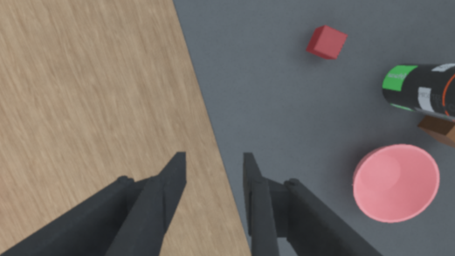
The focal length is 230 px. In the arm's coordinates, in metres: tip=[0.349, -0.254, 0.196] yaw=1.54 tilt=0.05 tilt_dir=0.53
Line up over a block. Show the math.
Block: pixel (446, 132)
Going straight down, the gripper lands at: (219, 115)
Offset right in the picture ≈ 0.254 m
Offset up in the picture ≈ -0.011 m
Picture right, in the arm's axes = (cos(yaw), sin(yaw)) = (cos(1.54), sin(1.54)) = (0.031, 1.000)
Picture up, in the arm's axes = (-sin(yaw), cos(yaw)) = (-1.000, 0.031)
Move = offset right × picture right + offset up × picture up = 0.254 × (0.031, 1.000) + (-0.011) × (-1.000, 0.031) = (0.019, 0.254) m
Goal = tip + move = (0.349, -0.254) + (0.019, 0.254) = (0.368, 0.000) m
Distance to move = √(0.019² + 0.254²) = 0.255 m
Lined up to begin with (within 0.02 m)? 0.255 ≥ 0.02, so no
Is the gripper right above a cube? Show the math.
Cube: pixel (326, 42)
Going straight down, the gripper lands at: (219, 115)
Offset right in the picture ≈ 0.116 m
Offset up in the picture ≈ 0.088 m
Picture right, in the arm's axes = (cos(yaw), sin(yaw)) = (cos(1.54), sin(1.54)) = (0.031, 1.000)
Picture up, in the arm's axes = (-sin(yaw), cos(yaw)) = (-1.000, 0.031)
Move = offset right × picture right + offset up × picture up = 0.116 × (0.031, 1.000) + 0.088 × (-1.000, 0.031) = (-0.084, 0.119) m
Goal = tip + move = (0.349, -0.254) + (-0.084, 0.119) = (0.265, -0.135) m
Distance to move = √((-0.084)² + 0.119²) = 0.146 m
Lined up (within 0.02 m)? 0.146 ≥ 0.02, so no
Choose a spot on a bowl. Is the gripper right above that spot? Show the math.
Bowl: pixel (395, 183)
Going straight down, the gripper lands at: (219, 115)
Offset right in the picture ≈ 0.232 m
Offset up in the picture ≈ -0.091 m
Picture right, in the arm's axes = (cos(yaw), sin(yaw)) = (cos(1.54), sin(1.54)) = (0.031, 1.000)
Picture up, in the arm's axes = (-sin(yaw), cos(yaw)) = (-1.000, 0.031)
Move = offset right × picture right + offset up × picture up = 0.232 × (0.031, 1.000) + (-0.091) × (-1.000, 0.031) = (0.098, 0.229) m
Goal = tip + move = (0.349, -0.254) + (0.098, 0.229) = (0.447, -0.025) m
Distance to move = √(0.098² + 0.229²) = 0.249 m
Lined up (within 0.02 m)? 0.249 ≥ 0.02, so no
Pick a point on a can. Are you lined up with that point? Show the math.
Can: pixel (430, 89)
Going straight down, the gripper lands at: (219, 115)
Offset right in the picture ≈ 0.199 m
Offset up in the picture ≈ 0.041 m
Picture right, in the arm's axes = (cos(yaw), sin(yaw)) = (cos(1.54), sin(1.54)) = (0.031, 1.000)
Picture up, in the arm's axes = (-sin(yaw), cos(yaw)) = (-1.000, 0.031)
Move = offset right × picture right + offset up × picture up = 0.199 × (0.031, 1.000) + 0.041 × (-1.000, 0.031) = (-0.035, 0.200) m
Goal = tip + move = (0.349, -0.254) + (-0.035, 0.200) = (0.314, -0.054) m
Distance to move = √((-0.035)² + 0.200²) = 0.203 m
Lined up (within 0.02 m)? 0.203 ≥ 0.02, so no
